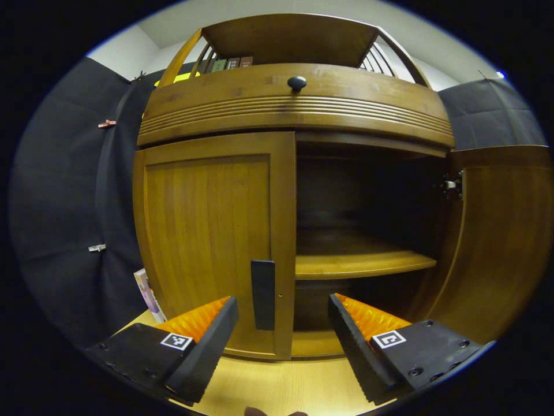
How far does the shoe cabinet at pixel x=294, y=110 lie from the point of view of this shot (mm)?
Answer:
225
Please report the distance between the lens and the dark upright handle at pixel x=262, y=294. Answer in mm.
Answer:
227
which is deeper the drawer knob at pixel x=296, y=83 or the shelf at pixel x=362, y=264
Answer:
shelf
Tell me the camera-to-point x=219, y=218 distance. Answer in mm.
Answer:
258
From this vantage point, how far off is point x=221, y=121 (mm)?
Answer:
234
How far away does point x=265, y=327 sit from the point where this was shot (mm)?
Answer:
234
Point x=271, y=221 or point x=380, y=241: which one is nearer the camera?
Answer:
point x=271, y=221
